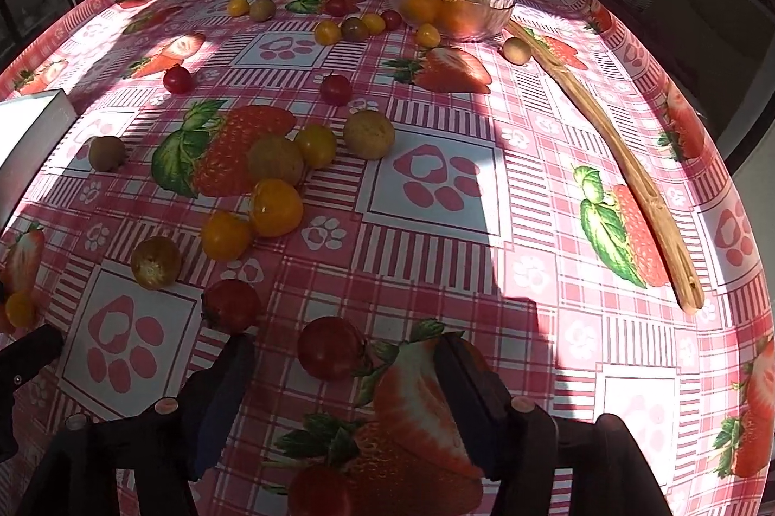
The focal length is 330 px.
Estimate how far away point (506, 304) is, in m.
0.13
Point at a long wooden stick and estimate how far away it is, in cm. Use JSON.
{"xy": [582, 101], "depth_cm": 19.4}
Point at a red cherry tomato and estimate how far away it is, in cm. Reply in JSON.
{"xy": [328, 343], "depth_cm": 10.8}
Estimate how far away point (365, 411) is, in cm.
11.2
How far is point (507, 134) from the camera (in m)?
0.18
